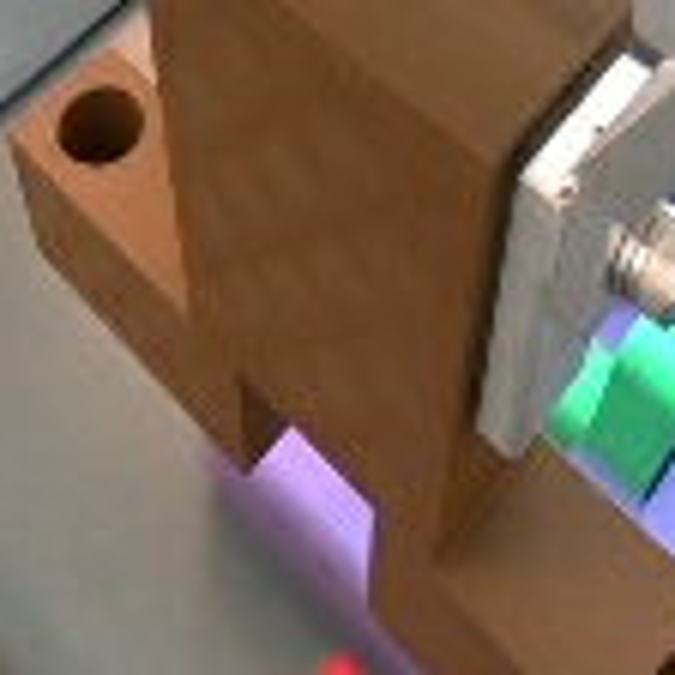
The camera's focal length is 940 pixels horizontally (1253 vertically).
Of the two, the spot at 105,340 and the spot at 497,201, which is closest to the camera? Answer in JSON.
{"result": "spot at 497,201"}

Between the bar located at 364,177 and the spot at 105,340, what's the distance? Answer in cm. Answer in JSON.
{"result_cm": 39.1}

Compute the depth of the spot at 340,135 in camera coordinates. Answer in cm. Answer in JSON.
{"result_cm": 11.9}

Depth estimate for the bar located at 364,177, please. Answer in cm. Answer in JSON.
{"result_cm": 11.9}

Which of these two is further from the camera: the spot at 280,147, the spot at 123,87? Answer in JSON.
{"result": "spot at 123,87"}

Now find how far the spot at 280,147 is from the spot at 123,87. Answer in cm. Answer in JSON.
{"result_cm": 9.7}

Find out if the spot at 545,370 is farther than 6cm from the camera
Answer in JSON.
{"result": true}

